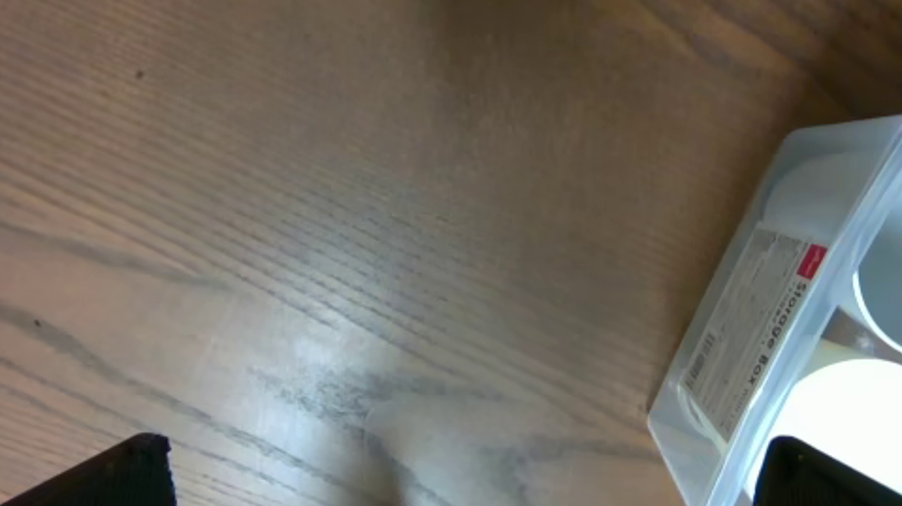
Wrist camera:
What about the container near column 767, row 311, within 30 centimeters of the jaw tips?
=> Yes
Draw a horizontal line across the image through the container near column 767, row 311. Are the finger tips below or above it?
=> Below
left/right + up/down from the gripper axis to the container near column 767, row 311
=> 11.6 centimeters to the right, 4.7 centimeters down
